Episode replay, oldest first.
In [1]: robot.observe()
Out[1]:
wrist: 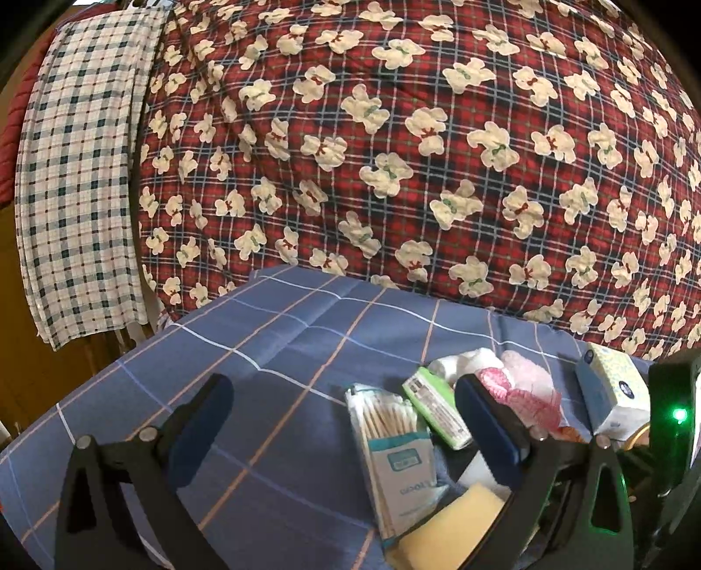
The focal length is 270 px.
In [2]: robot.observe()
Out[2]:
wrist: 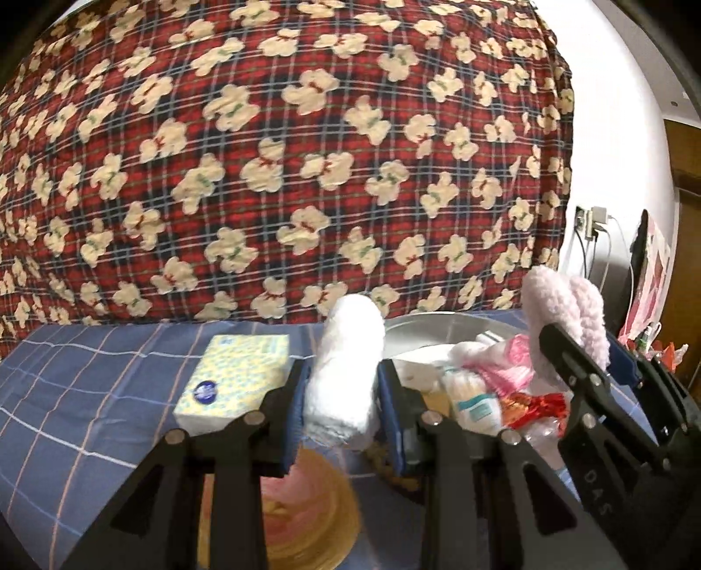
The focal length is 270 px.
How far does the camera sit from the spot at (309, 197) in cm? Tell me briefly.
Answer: Approximately 36.3 centimeters.
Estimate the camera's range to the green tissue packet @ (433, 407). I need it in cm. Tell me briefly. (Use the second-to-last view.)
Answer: Depth: 17.6 centimeters.
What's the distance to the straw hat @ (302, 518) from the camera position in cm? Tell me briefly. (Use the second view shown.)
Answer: 11.2 centimeters, roughly.
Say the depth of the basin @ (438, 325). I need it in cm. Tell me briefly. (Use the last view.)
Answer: Looks like 36.4 centimeters.
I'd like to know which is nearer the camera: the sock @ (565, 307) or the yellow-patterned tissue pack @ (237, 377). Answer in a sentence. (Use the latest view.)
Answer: The sock is closer to the camera.
